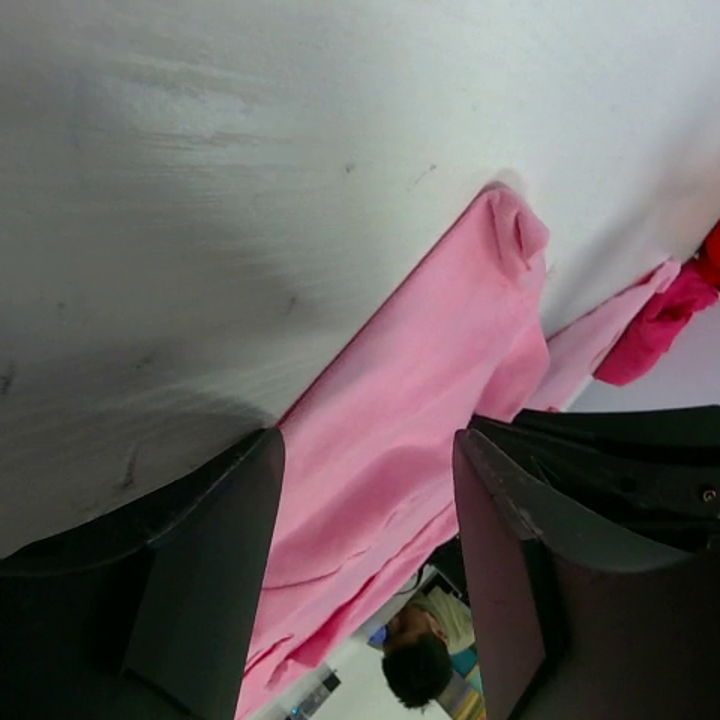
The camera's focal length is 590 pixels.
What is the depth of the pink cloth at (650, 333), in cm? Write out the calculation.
True size ≈ 17.8 cm
Opposite edges: (605, 381), (702, 279)
Apparent size = √((702 − 605)² + (381 − 279)²) = 141 px
Depth = focal length × true size ÷ apparent size = 590 × 17.8 ÷ 141 = 74.5 cm
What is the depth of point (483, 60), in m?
0.102
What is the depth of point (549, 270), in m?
0.241
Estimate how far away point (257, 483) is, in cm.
12.4
